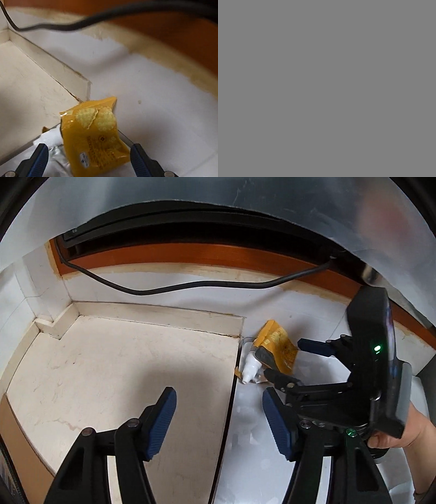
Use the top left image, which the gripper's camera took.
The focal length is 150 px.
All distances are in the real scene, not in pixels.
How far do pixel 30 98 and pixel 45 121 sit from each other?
5.5 cm

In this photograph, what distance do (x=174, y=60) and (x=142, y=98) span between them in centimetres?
5.2

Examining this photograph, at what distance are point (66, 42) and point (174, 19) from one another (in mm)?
145

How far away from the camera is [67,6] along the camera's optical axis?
0.152 meters

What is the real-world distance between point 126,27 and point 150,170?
0.365 ft

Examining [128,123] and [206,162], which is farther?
[128,123]

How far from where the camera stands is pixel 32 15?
21.5 centimetres

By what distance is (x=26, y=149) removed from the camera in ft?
0.457

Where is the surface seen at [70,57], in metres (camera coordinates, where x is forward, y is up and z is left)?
(0.197, 0.044, 0.052)

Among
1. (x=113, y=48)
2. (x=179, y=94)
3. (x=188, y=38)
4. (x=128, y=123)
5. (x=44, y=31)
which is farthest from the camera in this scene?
(x=44, y=31)

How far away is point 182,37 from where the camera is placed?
0.301 feet

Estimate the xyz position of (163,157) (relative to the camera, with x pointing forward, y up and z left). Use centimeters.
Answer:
(14.7, -7.6, -6.5)

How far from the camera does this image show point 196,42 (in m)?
0.086

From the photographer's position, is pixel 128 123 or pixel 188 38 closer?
pixel 188 38

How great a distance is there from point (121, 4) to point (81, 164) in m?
0.143

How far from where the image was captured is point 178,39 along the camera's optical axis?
9.4cm

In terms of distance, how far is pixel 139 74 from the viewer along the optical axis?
0.439 feet

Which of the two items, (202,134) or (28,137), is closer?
(202,134)

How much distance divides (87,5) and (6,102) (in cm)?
18.1

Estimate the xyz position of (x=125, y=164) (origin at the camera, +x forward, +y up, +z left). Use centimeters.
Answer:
(14.5, -8.3, -2.0)

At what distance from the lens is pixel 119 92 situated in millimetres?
160

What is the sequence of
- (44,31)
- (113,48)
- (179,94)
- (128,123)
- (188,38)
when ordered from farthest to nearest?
1. (44,31)
2. (128,123)
3. (113,48)
4. (179,94)
5. (188,38)

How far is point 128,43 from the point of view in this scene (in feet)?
0.418
